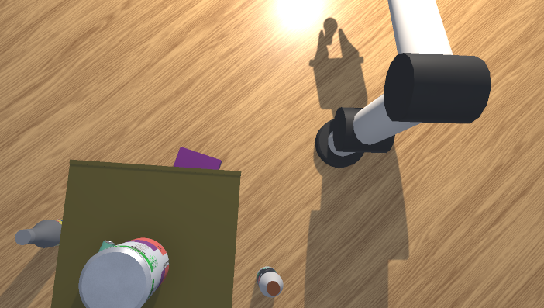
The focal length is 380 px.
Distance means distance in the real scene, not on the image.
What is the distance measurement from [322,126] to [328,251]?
334 millimetres

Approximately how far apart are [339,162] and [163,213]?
0.63m

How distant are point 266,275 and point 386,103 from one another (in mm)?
499

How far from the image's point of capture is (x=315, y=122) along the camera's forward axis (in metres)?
1.06

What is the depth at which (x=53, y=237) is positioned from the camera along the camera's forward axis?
2.620 ft

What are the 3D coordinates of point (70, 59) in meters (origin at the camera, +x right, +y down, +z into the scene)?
(-0.545, -0.256, 1.006)

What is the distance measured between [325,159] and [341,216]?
6.40 inches

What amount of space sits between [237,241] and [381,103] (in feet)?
1.74

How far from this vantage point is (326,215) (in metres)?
1.03

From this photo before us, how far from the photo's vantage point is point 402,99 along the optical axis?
558 millimetres

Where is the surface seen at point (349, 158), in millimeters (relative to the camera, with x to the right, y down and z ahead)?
(208, 12, 1023)

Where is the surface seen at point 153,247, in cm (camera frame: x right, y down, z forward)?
(-13.5, 10.6, 42.7)

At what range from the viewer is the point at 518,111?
44.91 inches

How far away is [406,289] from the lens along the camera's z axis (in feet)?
3.37

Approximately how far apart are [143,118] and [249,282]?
1.688 ft

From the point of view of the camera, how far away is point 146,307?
0.46 m

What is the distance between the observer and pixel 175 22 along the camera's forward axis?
3.464 feet

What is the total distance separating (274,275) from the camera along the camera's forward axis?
2.915ft
